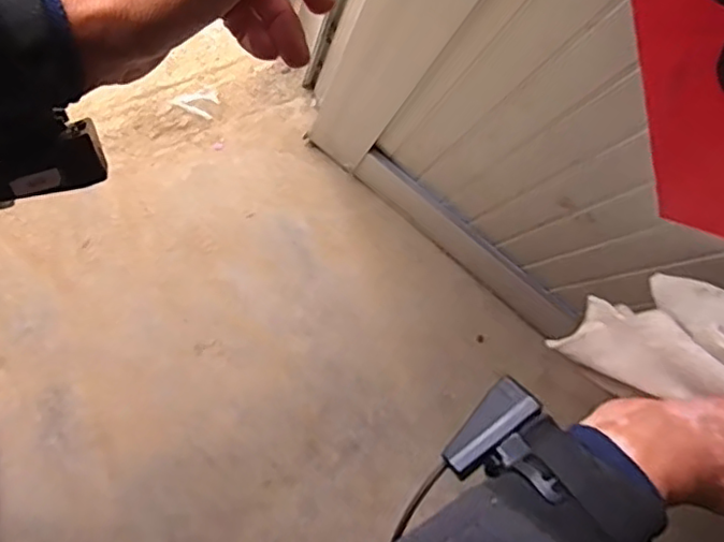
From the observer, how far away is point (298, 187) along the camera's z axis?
0.712m

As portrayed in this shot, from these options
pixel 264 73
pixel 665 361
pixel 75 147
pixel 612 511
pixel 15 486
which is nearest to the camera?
pixel 75 147

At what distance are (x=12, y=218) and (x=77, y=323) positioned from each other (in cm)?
13.4

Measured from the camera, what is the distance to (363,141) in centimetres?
62.3

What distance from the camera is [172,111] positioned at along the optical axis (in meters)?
0.699

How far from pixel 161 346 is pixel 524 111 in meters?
0.420

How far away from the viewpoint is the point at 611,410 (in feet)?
1.464

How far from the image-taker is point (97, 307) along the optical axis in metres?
0.653

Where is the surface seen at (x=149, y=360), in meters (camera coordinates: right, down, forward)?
(-0.218, 0.089, 0.660)

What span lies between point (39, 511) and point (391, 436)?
1.145ft

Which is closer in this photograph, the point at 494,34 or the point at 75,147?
the point at 75,147

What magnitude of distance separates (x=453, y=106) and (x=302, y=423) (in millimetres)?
351

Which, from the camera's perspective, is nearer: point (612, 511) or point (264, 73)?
point (612, 511)

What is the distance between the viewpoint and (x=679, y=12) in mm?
316

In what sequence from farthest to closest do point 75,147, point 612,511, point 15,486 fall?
point 15,486, point 612,511, point 75,147

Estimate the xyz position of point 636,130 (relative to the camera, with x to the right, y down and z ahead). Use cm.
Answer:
(15.4, -8.4, 40.4)

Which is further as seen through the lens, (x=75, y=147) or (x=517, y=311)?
(x=517, y=311)

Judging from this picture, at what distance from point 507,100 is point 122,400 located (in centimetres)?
46.1

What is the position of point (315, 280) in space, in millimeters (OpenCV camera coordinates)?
(-53, 7, 698)

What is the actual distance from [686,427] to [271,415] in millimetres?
380

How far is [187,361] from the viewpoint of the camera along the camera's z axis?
26.31 inches

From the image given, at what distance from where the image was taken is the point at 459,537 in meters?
0.389

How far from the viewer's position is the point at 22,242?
0.645 m
